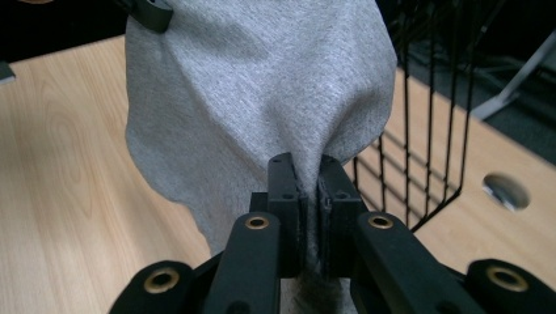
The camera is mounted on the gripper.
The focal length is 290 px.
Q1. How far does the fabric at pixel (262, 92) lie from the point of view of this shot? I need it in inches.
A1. The fabric at pixel (262, 92) has a depth from the camera of 5.9 inches.

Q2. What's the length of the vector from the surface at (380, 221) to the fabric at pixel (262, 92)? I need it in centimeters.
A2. The Euclidean distance from the surface at (380, 221) to the fabric at pixel (262, 92) measures 9.9 centimeters.

